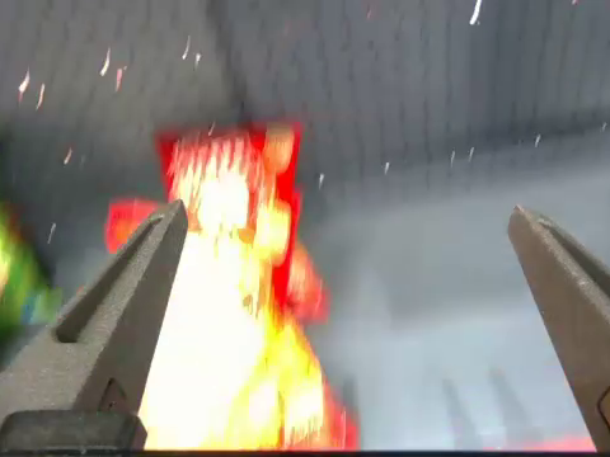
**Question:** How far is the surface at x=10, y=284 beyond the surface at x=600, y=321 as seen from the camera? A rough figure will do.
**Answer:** 318 mm

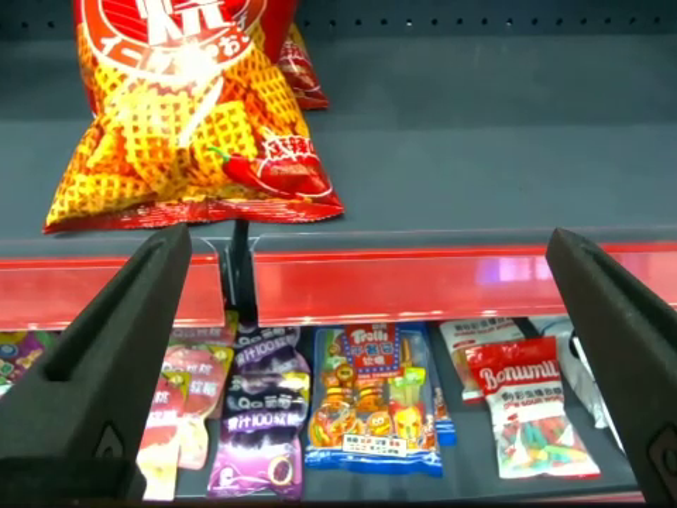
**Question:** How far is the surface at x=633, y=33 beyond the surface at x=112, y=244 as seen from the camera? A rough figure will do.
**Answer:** 192 mm

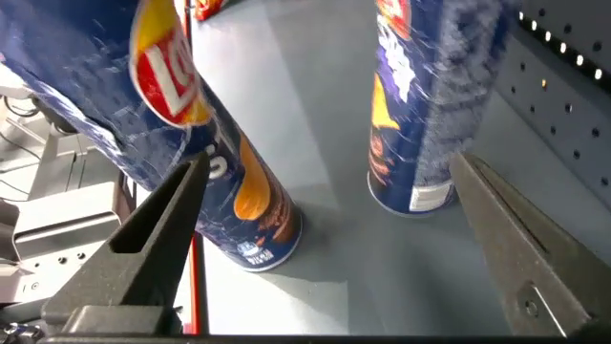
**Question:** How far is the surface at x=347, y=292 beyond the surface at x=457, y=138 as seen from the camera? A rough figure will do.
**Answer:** 41 mm

